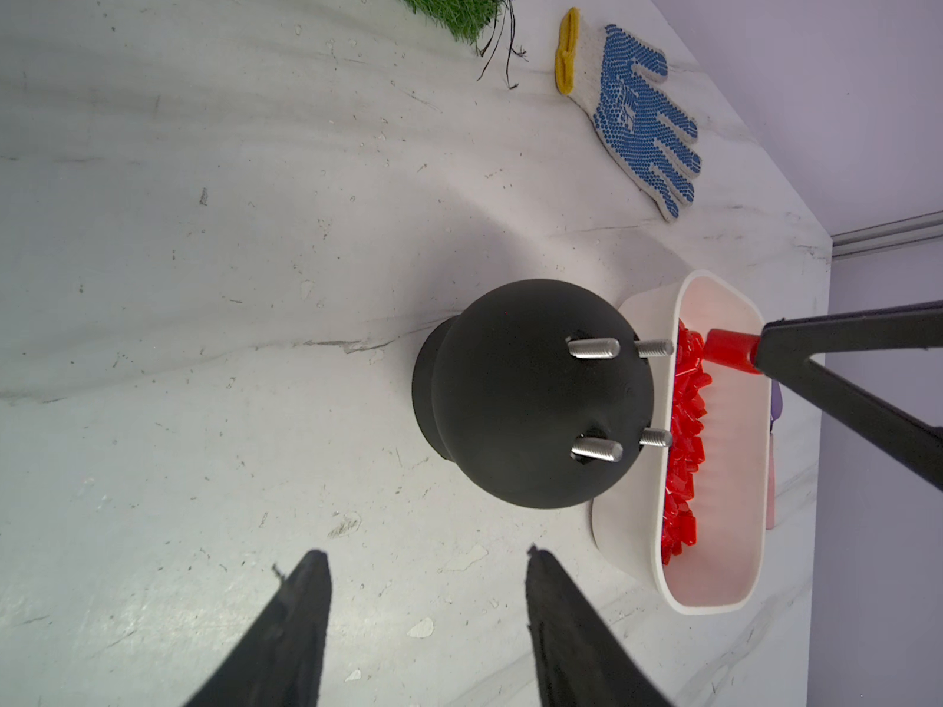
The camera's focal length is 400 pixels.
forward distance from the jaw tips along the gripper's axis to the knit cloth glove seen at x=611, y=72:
375 mm
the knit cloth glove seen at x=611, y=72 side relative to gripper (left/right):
Right
